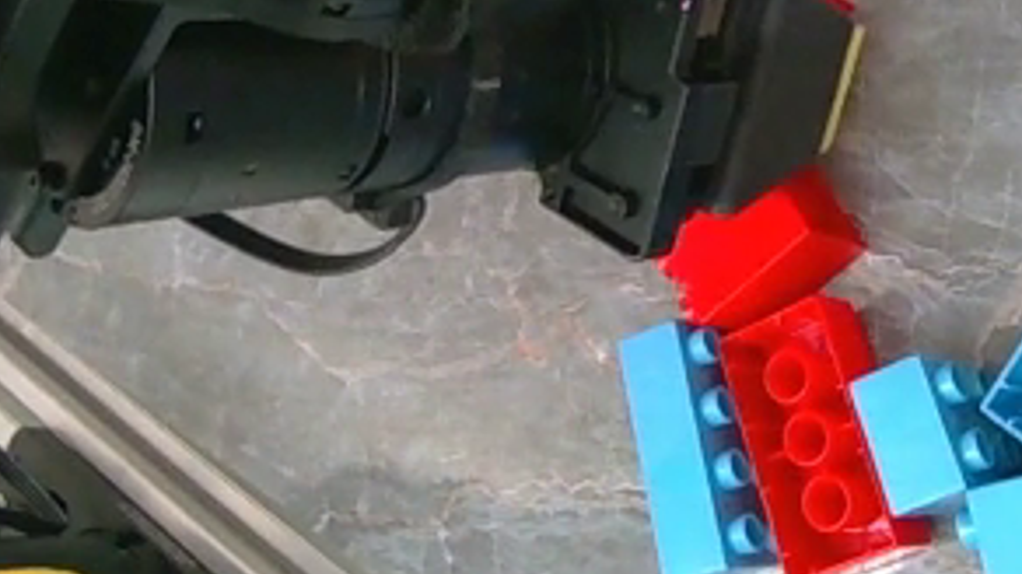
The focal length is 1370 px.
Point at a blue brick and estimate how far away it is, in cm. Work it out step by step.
Location: (698, 477)
Endpoints: (667, 323), (719, 573)
Size in the image = √((719 - 667)² + (573 - 323)²) = 255 px
Physical size ≈ 6.2 cm
Distance from the camera = focal length × physical size / size in the image = 1370 × 6.2 / 255 = 33.3 cm
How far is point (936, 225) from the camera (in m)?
0.350
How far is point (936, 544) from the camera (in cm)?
33.1
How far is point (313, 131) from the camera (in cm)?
23.8
